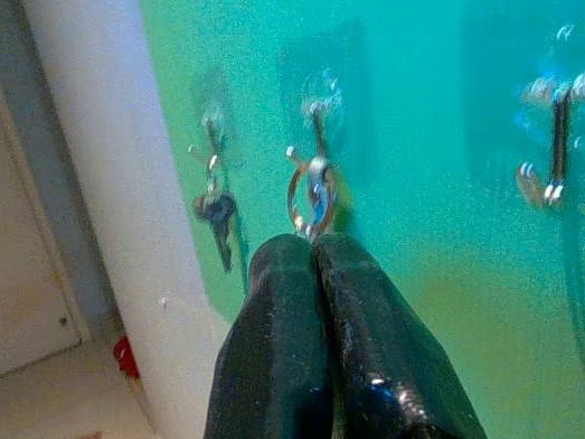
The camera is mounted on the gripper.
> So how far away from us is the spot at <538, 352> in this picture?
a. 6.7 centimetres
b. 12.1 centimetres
b.
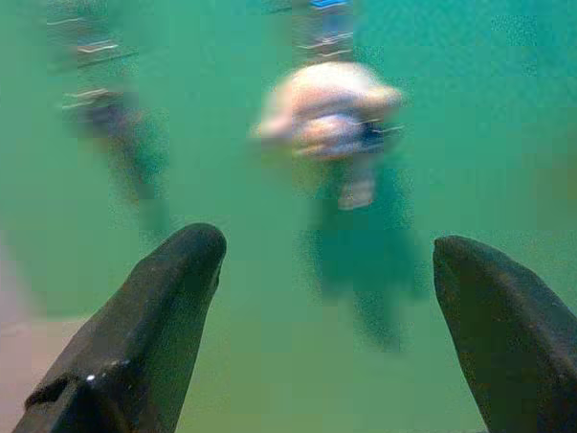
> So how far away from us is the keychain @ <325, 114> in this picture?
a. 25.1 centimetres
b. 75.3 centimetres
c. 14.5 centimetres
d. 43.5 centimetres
c.
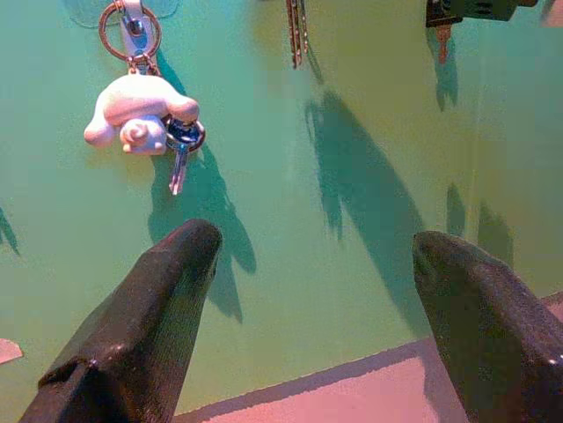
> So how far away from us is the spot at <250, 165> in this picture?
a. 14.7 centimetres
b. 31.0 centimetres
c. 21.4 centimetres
c.
